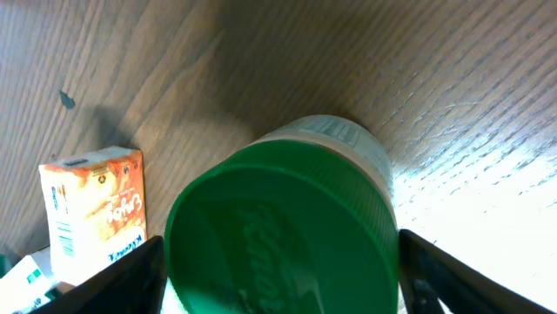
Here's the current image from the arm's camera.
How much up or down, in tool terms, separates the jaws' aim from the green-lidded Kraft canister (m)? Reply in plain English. Moving 0.019 m up aligns it.
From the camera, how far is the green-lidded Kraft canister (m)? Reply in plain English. Its depth is about 0.075 m.
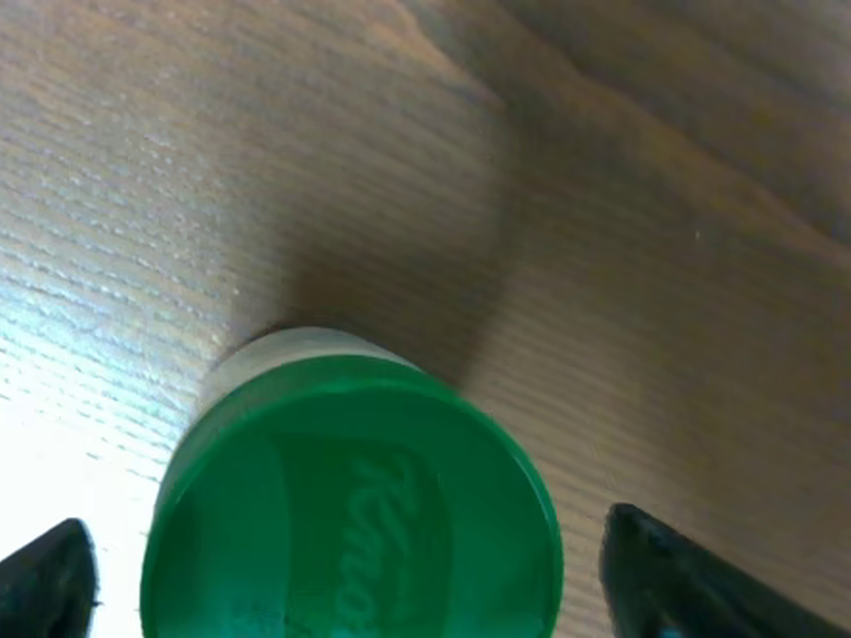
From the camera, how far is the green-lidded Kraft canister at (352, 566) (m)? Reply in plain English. Its depth is about 0.093 m.
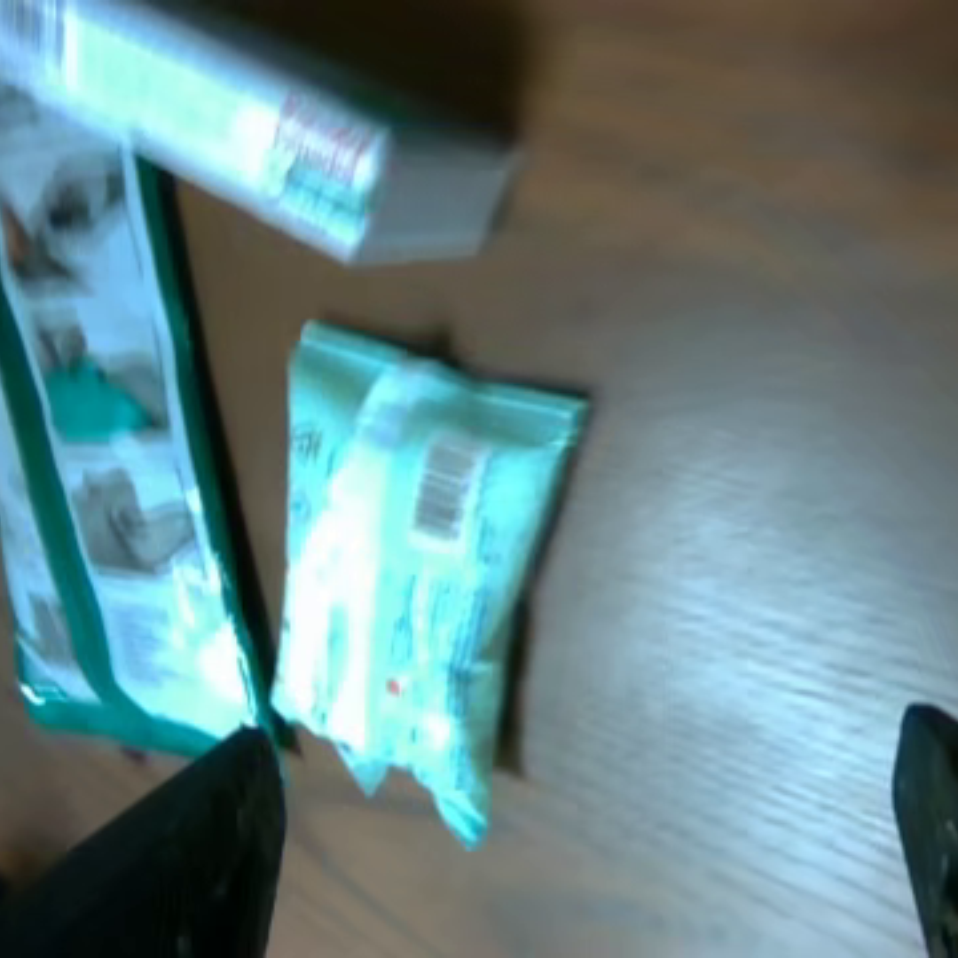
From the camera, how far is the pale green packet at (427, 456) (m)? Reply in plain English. Its depth is about 0.217 m.
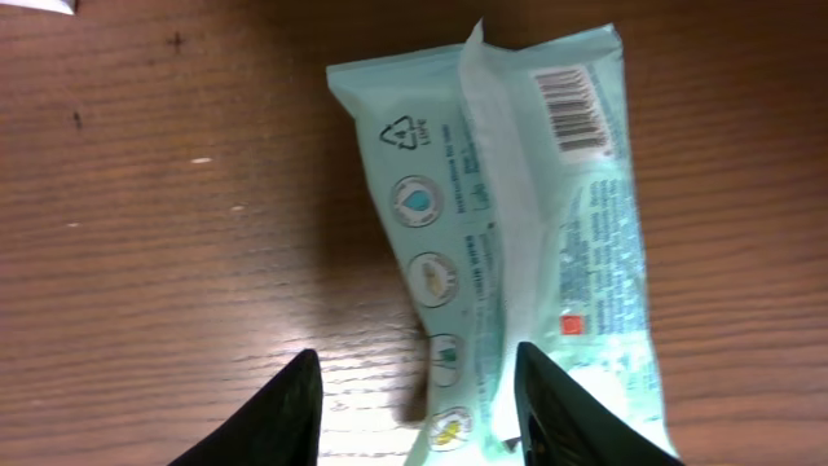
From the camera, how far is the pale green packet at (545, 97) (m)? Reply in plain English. Its depth is about 0.113 m.
